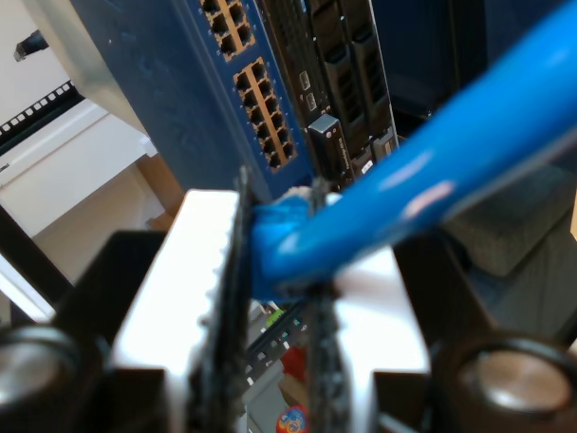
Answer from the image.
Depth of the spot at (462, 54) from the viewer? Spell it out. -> five hundred thirty-eight millimetres
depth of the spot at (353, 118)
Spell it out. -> four hundred fifty-six millimetres
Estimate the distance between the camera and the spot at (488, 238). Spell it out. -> one thousand ninety-nine millimetres
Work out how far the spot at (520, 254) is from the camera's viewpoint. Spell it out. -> one thousand one hundred fifty-three millimetres
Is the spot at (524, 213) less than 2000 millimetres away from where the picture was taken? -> yes
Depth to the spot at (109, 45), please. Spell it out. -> four hundred ninety-five millimetres
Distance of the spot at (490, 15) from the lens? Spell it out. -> five hundred twenty-five millimetres
